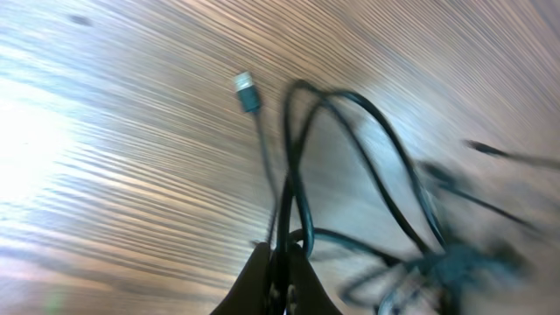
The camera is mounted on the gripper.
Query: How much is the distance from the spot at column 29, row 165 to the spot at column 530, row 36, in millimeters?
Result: roughly 442 millimetres
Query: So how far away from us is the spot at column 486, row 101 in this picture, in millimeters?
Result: roughly 289 millimetres
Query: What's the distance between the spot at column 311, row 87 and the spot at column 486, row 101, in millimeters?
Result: roughly 194 millimetres
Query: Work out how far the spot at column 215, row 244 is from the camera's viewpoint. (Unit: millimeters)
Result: roughly 287 millimetres
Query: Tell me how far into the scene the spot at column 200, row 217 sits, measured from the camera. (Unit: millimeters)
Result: roughly 267 millimetres
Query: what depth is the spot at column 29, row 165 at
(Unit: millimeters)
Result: roughly 207 millimetres
